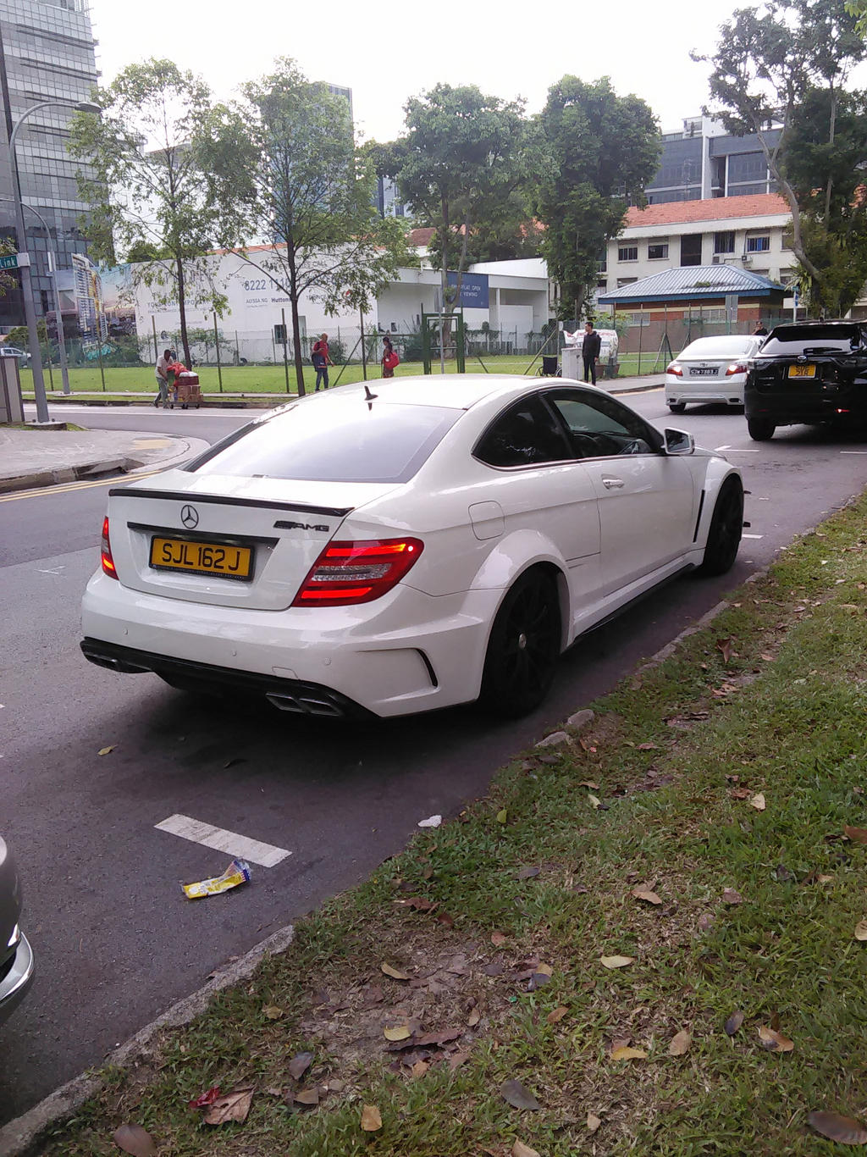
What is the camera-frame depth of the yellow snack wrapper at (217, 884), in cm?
331.1
